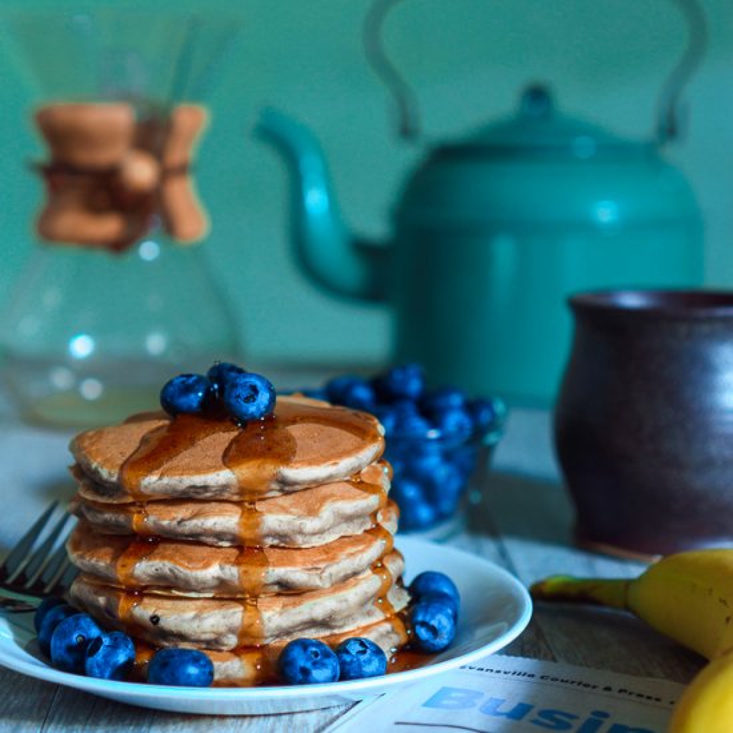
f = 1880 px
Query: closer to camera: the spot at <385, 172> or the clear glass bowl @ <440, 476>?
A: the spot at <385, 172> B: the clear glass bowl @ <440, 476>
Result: B
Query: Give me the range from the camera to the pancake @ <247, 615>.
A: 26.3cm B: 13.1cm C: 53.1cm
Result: C
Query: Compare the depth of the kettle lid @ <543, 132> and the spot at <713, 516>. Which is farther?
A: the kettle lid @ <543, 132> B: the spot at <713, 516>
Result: A
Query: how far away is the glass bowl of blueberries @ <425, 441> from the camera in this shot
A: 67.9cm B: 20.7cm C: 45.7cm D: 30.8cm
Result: A
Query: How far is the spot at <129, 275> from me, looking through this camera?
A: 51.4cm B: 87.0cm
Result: B
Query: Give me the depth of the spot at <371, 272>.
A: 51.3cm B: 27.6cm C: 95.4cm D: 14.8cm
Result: C
